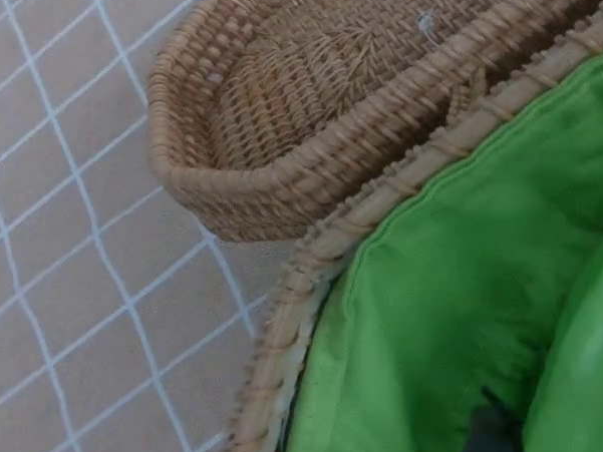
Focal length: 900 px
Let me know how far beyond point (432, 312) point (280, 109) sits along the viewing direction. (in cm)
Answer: ~10.6 cm
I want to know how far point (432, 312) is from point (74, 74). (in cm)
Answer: ~32.5 cm
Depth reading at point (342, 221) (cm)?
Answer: ~21.0 cm
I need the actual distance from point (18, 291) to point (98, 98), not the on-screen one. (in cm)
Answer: ~10.3 cm
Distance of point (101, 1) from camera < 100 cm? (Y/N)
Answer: Y
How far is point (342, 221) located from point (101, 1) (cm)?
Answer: ~34.0 cm
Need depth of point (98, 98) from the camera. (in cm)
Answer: ~47.9 cm
